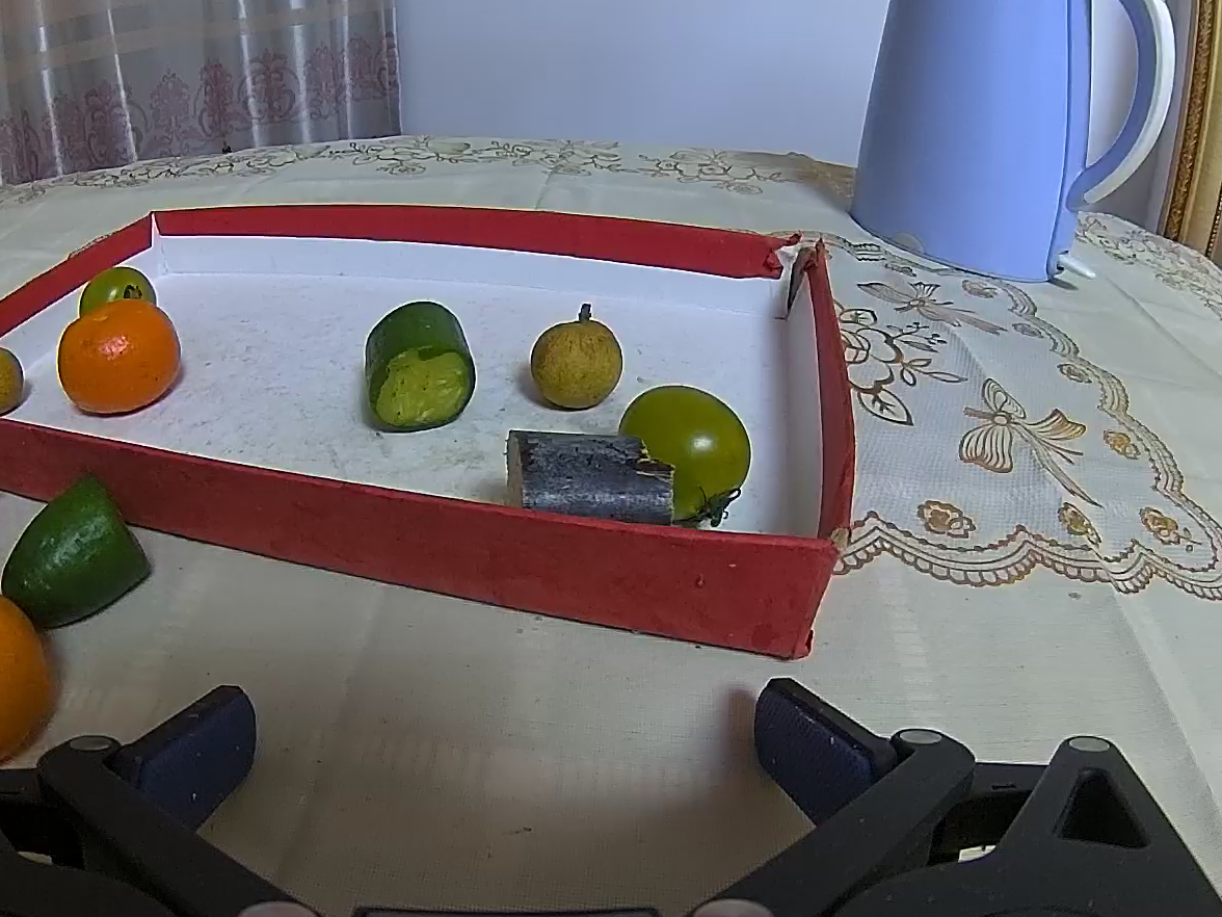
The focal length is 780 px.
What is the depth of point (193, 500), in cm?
18.4
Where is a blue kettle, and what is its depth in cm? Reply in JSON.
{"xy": [1003, 95], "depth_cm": 33.0}
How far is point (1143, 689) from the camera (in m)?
0.148
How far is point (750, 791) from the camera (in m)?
0.140
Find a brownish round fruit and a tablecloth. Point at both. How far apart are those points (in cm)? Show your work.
Brownish round fruit: pixel (575, 362), depth ~ 23.5 cm
Tablecloth: pixel (513, 678), depth ~ 16.5 cm
Difference across the image ~ 8.4 cm
Depth difference = 23.5 - 16.5 = 7.0 cm
Straight-line distance = sqrt(difference across the image**2 + depth difference**2) = sqrt(8.4**2 + 7.0**2) = 10.9 cm
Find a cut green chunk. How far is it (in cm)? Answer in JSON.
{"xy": [417, 365], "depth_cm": 22.3}
